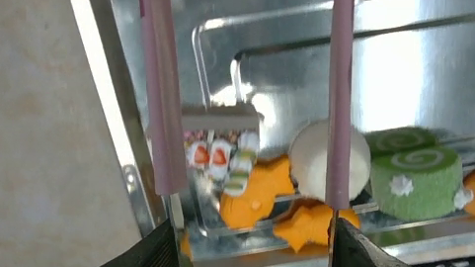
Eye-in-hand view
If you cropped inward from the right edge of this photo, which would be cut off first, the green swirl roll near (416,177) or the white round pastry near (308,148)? the green swirl roll
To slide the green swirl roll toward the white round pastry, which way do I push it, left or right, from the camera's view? left
